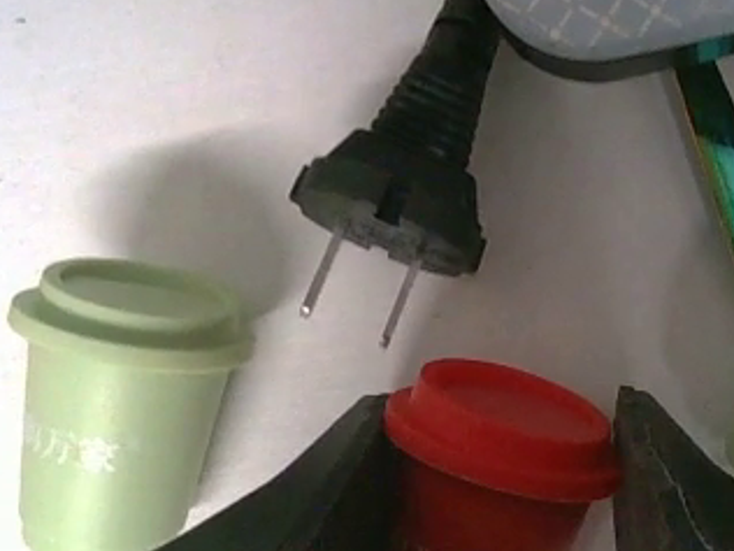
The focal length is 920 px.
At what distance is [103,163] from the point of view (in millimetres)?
172

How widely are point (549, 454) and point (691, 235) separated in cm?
5.0

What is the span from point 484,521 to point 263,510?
3.4cm

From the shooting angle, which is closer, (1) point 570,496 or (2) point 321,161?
(1) point 570,496

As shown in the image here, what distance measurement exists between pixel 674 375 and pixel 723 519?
0.194ft

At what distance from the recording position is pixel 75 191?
173mm

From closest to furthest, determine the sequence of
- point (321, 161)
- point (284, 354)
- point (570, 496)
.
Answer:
point (570, 496) < point (321, 161) < point (284, 354)

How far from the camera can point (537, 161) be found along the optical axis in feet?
0.499

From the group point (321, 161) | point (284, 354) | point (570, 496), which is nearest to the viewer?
point (570, 496)

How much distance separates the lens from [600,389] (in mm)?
146

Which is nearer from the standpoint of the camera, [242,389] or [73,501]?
[73,501]

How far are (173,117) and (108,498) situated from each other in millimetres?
67

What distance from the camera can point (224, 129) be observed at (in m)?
0.166

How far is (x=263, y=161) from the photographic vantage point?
164mm

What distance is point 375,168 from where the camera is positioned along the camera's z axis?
0.137m

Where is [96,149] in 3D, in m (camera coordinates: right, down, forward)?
(-0.047, -0.022, 0.172)

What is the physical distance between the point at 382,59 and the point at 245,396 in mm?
62

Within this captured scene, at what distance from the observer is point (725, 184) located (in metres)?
0.140

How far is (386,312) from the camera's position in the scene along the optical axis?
0.512 feet

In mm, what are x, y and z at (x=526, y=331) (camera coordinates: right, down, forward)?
(27, 9, 150)

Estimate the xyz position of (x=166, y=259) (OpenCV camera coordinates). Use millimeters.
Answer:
(-34, -3, 167)

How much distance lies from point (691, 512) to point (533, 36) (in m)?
0.057

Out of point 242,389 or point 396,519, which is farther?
point 242,389
